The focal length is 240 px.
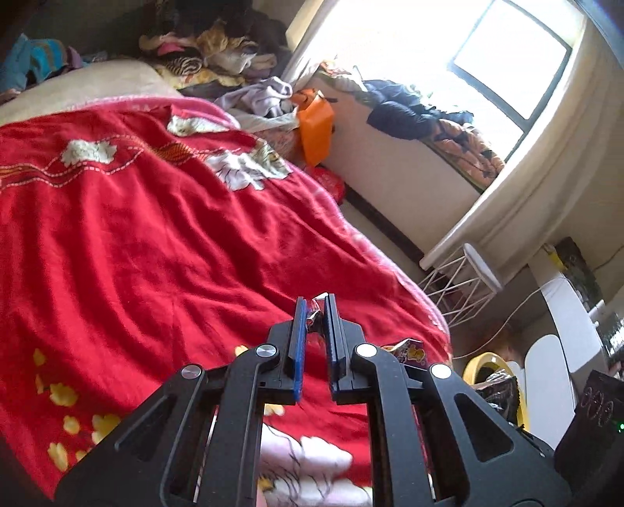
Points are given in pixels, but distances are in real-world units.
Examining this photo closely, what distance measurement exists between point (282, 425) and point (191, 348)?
0.088 m

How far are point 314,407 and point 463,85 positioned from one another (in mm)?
2353

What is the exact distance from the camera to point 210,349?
15.7 centimetres

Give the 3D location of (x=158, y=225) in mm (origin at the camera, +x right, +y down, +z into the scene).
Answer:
(-154, -23, 206)

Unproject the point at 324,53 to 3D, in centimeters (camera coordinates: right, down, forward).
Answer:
(9.2, -141.2, 131.4)

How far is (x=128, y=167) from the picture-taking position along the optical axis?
237mm

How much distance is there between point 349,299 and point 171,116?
1.527 ft

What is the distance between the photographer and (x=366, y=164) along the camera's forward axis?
4.880 ft

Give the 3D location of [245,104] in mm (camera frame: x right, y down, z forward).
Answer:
(-362, -787, 1113)

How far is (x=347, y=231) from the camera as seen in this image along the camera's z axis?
1.161ft

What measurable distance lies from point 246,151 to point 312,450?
448mm

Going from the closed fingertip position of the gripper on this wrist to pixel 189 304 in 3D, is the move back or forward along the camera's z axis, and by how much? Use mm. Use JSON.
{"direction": "forward", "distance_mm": 44}

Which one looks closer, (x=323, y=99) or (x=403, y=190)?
(x=323, y=99)

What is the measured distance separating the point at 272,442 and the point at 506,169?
1347mm

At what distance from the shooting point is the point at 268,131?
1.164 metres

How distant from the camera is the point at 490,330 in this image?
3.778 feet

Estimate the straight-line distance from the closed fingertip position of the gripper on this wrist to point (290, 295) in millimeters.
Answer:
111

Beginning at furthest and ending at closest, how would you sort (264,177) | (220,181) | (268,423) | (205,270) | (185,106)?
(185,106) > (264,177) > (220,181) > (205,270) > (268,423)

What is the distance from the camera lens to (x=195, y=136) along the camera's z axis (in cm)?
36.0

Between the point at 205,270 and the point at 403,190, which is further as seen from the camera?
the point at 403,190

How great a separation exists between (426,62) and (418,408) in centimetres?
242.0

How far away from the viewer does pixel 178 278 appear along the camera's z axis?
18.4 cm

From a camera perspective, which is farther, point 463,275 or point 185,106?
point 463,275

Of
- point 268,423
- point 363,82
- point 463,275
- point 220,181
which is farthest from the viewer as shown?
point 363,82

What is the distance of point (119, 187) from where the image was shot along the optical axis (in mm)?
204

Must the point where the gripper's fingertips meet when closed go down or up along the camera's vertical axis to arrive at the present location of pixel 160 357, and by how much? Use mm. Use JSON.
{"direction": "down", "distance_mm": 41}

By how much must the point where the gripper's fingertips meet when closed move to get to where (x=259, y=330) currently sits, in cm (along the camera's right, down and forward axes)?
(-4.4, 3.5, 6.1)
